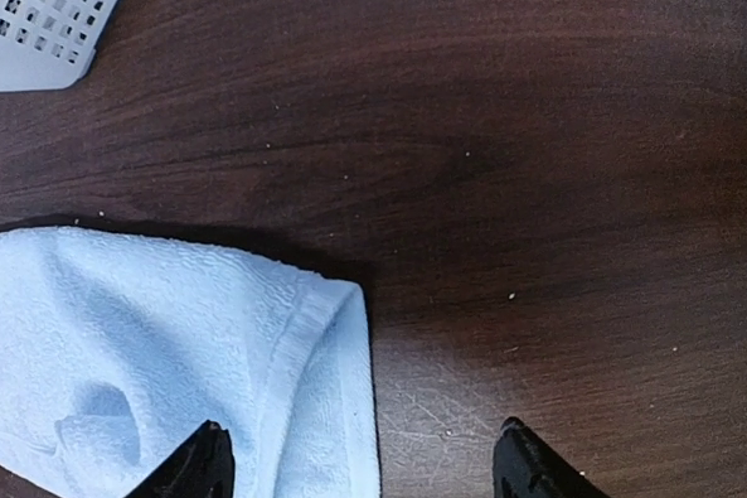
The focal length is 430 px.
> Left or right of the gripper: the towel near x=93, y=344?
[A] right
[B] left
B
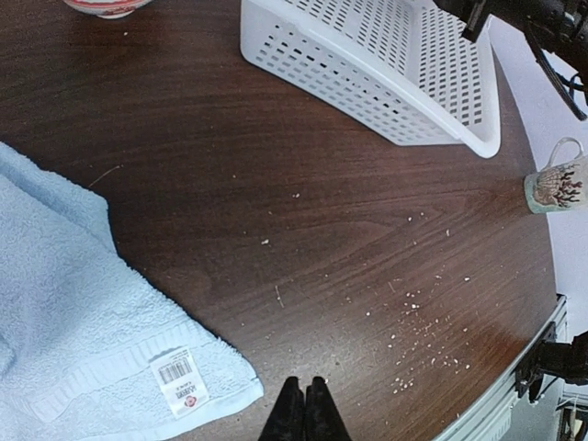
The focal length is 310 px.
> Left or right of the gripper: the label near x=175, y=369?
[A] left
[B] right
A
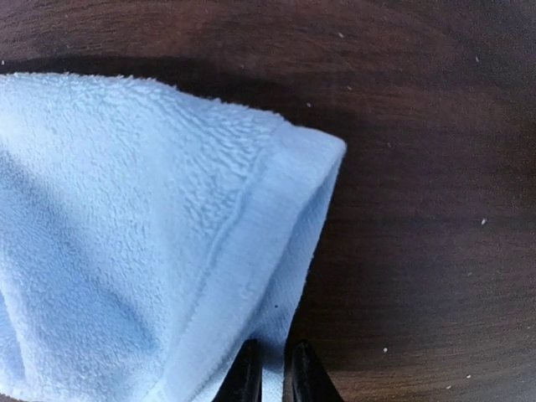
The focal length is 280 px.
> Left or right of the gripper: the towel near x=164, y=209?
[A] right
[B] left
B
